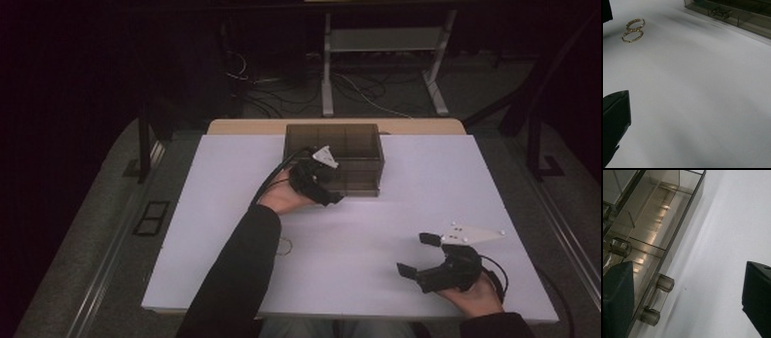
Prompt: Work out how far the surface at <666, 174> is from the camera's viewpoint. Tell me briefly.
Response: About 18.4 cm.

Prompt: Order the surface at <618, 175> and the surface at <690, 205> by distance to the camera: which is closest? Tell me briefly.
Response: The surface at <618, 175>, by the look of it.

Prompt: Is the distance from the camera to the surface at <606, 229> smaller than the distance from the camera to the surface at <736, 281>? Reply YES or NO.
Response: YES

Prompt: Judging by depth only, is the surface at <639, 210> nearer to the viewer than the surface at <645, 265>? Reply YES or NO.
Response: YES

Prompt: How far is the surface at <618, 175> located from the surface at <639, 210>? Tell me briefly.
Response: approx 4.0 cm

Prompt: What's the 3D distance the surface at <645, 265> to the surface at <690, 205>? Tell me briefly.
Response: Somewhere around 6.9 cm.

